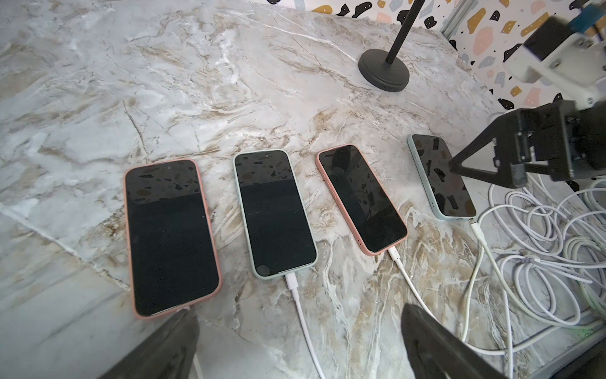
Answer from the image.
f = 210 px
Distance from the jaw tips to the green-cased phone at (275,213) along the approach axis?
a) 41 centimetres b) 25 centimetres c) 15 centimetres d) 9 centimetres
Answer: c
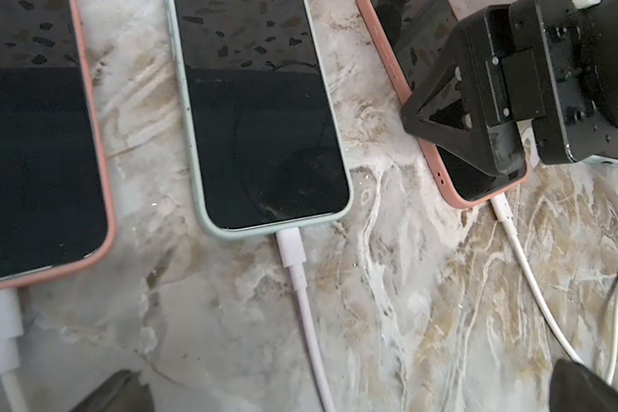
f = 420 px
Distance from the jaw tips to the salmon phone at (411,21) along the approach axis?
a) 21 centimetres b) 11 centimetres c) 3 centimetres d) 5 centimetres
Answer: a
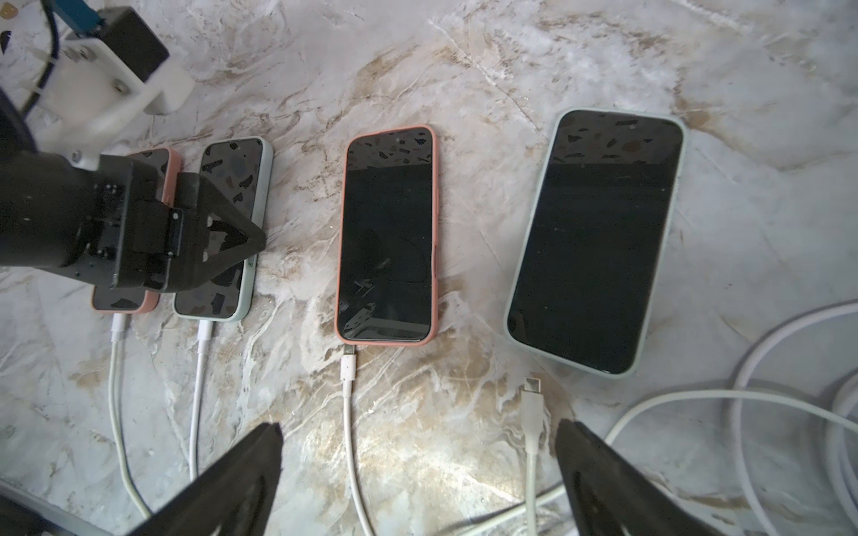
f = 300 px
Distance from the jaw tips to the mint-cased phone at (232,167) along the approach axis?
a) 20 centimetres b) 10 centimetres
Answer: a
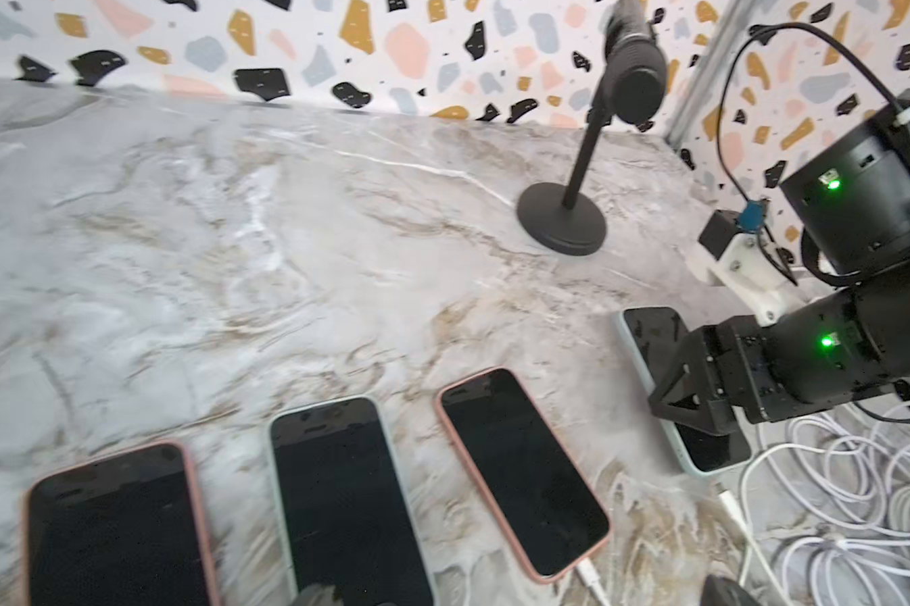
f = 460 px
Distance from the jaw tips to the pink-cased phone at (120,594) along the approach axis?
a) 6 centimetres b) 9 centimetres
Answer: b
